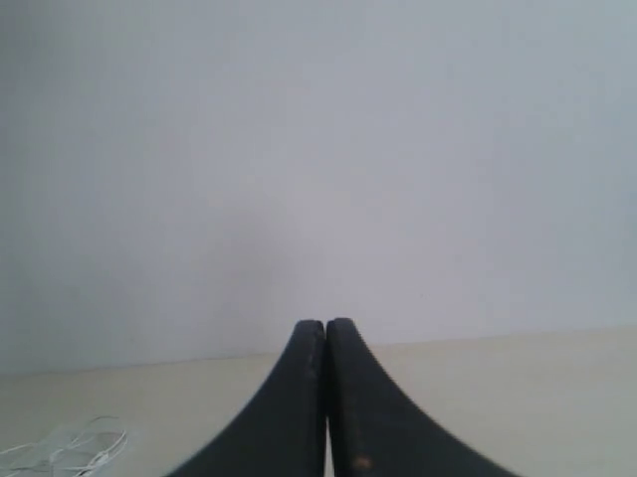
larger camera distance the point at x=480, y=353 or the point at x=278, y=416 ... the point at x=480, y=353
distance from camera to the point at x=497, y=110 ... 63.4 centimetres
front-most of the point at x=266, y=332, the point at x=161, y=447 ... the point at x=161, y=447
